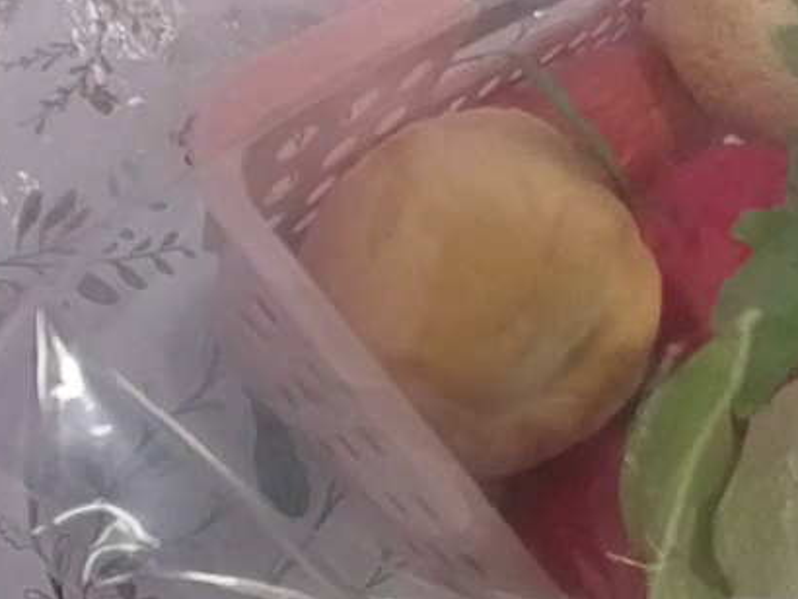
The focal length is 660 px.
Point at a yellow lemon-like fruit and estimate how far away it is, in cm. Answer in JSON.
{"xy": [479, 251], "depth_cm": 10.8}
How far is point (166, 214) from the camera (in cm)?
16.5
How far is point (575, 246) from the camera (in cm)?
10.9
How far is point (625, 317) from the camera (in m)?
0.115
